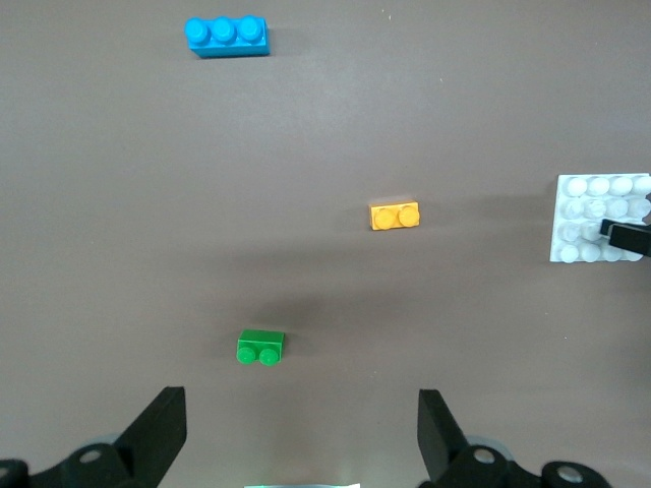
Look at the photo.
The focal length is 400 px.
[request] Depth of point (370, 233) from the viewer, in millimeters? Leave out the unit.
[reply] 569
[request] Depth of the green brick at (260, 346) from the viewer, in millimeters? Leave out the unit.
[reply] 568
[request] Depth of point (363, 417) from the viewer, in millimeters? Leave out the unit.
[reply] 637
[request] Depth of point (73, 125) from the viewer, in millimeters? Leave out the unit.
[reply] 529
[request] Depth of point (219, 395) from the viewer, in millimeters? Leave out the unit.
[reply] 624
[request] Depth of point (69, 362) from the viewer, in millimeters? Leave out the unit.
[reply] 607
